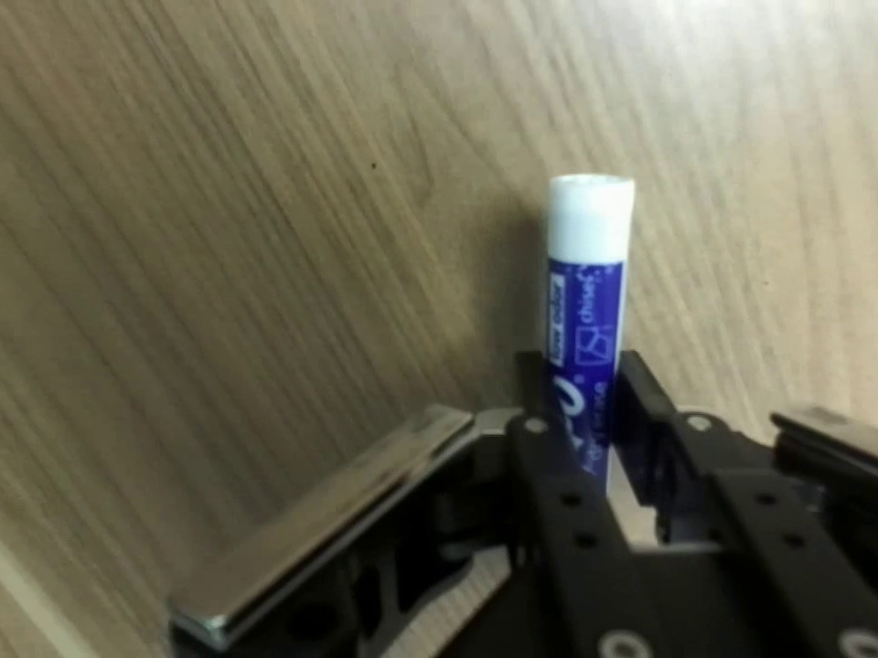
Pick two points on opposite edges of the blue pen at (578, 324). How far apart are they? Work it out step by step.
True size ≈ 1.7 cm
Endpoints: (548, 322), (622, 328)
Size in the image = √((622 − 548)² + (328 − 322)²) = 74 px
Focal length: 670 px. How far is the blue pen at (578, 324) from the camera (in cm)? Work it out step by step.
Distance = focal length × true size / size in the image = 670 × 1.7 / 74 = 15.4 cm
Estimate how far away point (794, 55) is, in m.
0.17
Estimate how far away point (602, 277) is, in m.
0.15
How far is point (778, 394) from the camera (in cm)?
19.5
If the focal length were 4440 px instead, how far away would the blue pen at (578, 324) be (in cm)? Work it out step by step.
Distance = focal length × true size / size in the image = 4440 × 1.7 / 74 = 102.0 cm
